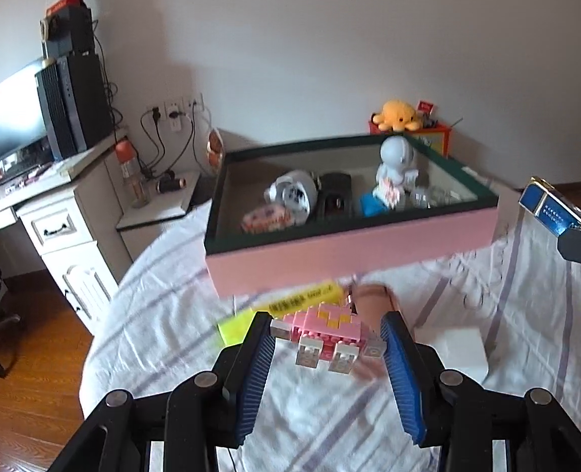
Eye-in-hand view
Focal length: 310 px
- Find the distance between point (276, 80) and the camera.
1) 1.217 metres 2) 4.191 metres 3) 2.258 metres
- 1) 1.217 metres
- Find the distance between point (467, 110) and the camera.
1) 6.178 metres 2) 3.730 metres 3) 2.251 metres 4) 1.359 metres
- 4) 1.359 metres
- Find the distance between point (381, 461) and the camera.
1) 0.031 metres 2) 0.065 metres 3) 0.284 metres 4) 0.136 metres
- 4) 0.136 metres
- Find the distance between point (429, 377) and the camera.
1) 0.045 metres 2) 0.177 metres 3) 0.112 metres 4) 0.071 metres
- 4) 0.071 metres
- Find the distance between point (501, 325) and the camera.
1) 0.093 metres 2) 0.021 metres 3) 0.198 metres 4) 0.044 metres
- 3) 0.198 metres
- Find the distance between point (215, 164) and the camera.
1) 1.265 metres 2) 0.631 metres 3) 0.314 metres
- 1) 1.265 metres
